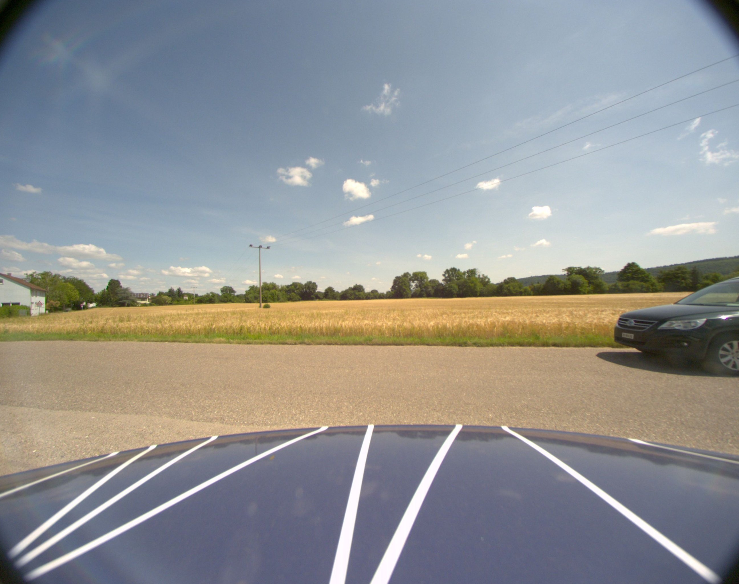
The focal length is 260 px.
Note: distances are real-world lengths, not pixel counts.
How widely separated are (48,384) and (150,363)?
5.41 ft

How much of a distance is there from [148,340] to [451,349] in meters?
11.5

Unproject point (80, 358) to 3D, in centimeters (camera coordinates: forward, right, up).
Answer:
(748, -823, -189)

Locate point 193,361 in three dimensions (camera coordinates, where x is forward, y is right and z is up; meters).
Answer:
(6.82, -4.59, -1.80)

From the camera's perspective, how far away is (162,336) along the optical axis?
11681 millimetres

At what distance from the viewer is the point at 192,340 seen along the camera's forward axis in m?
10.0

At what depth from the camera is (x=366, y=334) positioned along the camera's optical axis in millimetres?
9387

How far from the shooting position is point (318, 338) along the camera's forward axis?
31.8 ft

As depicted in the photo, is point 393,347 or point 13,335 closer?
point 393,347

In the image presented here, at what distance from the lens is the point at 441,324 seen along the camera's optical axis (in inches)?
370

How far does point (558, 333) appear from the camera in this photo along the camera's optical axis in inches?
323

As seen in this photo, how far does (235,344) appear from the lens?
9.34m

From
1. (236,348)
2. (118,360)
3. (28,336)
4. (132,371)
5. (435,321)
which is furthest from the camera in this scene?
(28,336)

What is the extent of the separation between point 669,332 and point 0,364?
15.8 m

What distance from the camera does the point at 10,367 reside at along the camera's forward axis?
6.63 metres

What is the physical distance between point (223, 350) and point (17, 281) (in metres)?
98.8

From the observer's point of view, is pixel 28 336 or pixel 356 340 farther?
pixel 28 336

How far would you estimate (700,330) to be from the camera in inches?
179

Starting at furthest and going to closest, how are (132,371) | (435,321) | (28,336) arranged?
(28,336)
(435,321)
(132,371)

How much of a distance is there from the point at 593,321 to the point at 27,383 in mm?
15503

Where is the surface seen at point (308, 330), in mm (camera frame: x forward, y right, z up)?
(9971, -2330, -1456)

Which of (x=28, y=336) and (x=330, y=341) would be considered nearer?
(x=330, y=341)

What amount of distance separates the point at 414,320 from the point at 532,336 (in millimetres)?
4475
